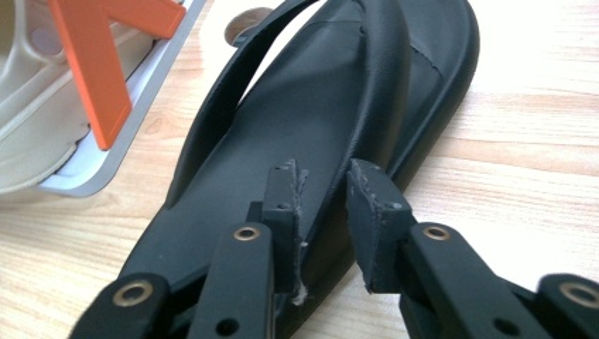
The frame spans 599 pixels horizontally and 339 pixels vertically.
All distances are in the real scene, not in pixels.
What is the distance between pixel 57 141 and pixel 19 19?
73 mm

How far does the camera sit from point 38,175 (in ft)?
0.655

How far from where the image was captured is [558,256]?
133 millimetres

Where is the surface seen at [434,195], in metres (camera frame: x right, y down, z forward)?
(0.070, 0.014, 0.157)

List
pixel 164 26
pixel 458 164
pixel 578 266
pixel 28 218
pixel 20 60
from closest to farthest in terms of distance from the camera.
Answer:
pixel 578 266 → pixel 458 164 → pixel 20 60 → pixel 28 218 → pixel 164 26

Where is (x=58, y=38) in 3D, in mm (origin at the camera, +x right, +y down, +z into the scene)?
(-152, -82, 193)

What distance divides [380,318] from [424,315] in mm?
83

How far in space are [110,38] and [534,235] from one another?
26.4cm

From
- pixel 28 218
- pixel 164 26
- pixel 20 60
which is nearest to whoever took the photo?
pixel 20 60

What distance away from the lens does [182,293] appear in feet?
0.205

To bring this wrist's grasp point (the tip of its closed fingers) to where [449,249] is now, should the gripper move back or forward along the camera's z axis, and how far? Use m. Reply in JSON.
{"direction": "back", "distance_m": 0.048}

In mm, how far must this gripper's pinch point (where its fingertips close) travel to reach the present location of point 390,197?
38

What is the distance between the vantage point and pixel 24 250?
0.199 metres

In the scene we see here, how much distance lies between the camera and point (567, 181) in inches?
5.76

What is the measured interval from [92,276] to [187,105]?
0.127 meters

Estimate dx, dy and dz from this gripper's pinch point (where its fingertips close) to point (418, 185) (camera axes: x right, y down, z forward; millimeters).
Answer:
(54, 2, 49)

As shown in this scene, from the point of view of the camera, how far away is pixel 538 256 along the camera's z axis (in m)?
0.135

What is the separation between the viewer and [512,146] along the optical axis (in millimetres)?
160

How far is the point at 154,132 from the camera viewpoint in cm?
22.3

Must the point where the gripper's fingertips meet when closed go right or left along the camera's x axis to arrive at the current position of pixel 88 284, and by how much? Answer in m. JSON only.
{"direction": "left", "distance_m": 0.131}

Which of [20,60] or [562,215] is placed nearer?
[562,215]

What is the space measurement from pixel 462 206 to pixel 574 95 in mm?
91

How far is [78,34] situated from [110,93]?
0.125ft

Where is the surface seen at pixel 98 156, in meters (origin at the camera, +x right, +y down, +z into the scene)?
(-0.136, -0.009, 0.206)

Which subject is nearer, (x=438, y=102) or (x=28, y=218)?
(x=438, y=102)

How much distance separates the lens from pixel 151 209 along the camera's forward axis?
0.192 metres

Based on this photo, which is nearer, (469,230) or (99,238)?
(469,230)
